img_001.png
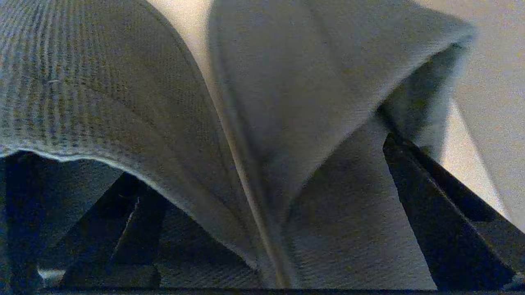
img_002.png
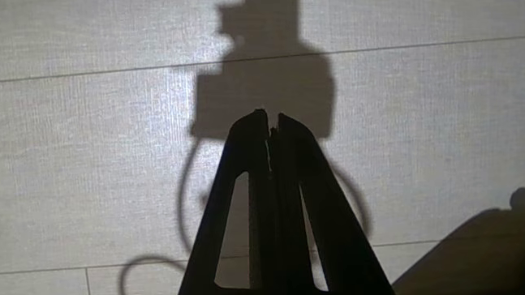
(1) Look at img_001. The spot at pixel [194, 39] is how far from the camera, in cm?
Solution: approximately 14.9 centimeters
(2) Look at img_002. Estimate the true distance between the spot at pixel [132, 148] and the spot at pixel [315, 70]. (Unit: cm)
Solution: approximately 19.9 centimeters
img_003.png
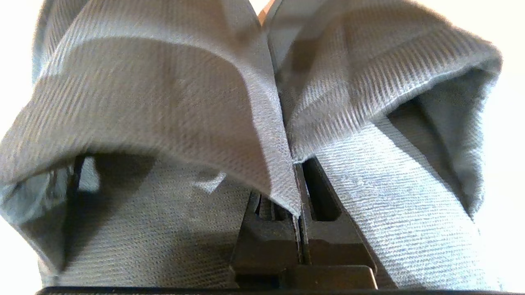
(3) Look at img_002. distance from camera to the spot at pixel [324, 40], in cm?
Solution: approximately 52.3 centimeters
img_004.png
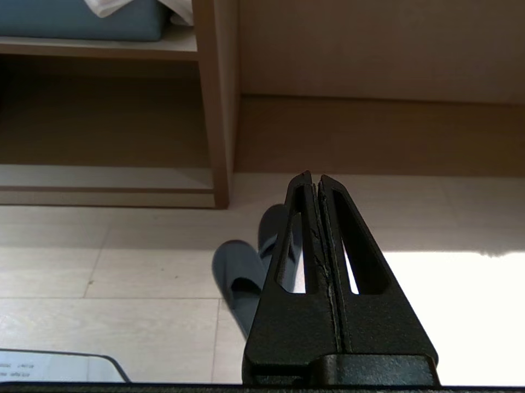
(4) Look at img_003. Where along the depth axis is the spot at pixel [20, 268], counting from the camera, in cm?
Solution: approximately 19.6 centimeters
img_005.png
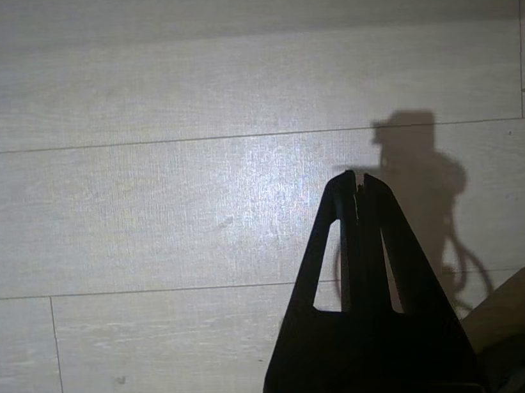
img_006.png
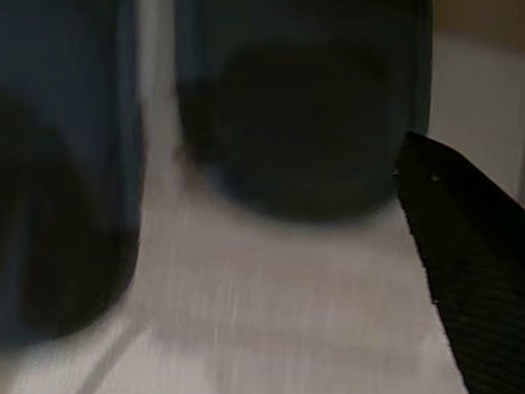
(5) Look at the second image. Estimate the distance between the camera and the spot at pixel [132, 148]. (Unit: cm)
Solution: approximately 52.6 centimeters
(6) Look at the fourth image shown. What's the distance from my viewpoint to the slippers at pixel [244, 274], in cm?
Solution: approximately 73.8 centimeters
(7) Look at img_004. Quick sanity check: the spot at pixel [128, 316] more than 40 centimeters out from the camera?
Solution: yes
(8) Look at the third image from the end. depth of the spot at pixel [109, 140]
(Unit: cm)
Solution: approximately 99.6 centimeters
